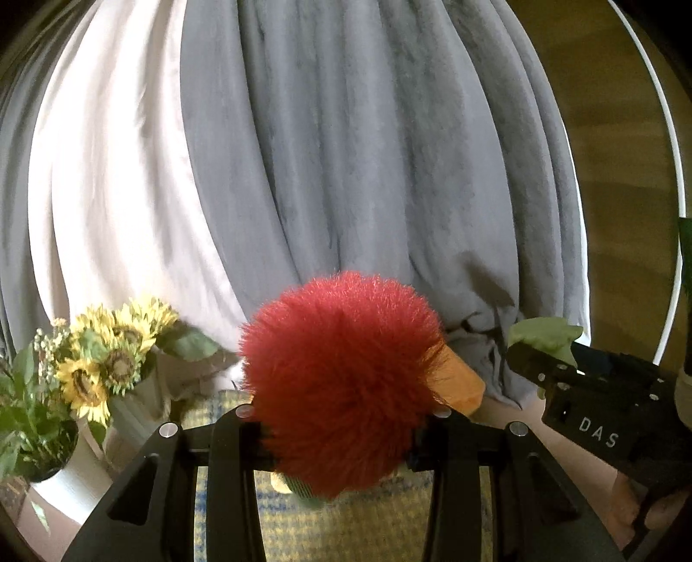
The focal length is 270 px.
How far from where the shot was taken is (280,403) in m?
0.073

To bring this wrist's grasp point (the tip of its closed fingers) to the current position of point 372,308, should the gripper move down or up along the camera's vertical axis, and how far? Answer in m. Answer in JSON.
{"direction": "up", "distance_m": 0.030}

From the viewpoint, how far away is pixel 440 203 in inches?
15.83

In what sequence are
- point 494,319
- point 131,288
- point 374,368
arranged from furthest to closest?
point 494,319, point 131,288, point 374,368

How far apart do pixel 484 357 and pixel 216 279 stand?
56.8 centimetres

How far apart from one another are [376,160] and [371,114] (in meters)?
0.074

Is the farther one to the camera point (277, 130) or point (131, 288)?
point (131, 288)

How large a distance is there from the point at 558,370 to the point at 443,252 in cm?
34.9

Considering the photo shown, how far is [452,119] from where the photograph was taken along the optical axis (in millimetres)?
320

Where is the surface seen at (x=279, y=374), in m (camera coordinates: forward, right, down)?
(0.076, -0.019, 0.024)

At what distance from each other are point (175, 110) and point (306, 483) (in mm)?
572

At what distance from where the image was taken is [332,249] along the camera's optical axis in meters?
0.437

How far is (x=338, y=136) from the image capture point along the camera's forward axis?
0.371 meters

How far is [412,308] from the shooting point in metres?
0.092

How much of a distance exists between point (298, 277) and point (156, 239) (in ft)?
0.858

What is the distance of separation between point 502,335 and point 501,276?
142 mm

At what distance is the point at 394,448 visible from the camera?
0.228ft

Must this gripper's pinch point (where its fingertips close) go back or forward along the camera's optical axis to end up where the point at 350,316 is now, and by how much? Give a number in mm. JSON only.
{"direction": "back", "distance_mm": 51}

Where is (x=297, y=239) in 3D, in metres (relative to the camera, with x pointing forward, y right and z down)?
(0.407, -0.071, -0.085)

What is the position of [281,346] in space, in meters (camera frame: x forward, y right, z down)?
(0.080, -0.019, 0.016)

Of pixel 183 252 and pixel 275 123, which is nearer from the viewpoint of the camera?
pixel 275 123

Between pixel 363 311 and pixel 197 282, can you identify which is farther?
pixel 197 282

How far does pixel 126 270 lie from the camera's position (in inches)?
14.71

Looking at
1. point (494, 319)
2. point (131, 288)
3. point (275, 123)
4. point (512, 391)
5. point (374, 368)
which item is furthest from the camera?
point (494, 319)

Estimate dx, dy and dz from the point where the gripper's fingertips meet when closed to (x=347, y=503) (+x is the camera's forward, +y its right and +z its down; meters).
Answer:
(0.145, 0.006, 0.245)

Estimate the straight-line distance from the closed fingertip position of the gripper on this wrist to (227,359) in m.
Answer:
0.468

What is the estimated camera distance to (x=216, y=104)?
30.2 cm
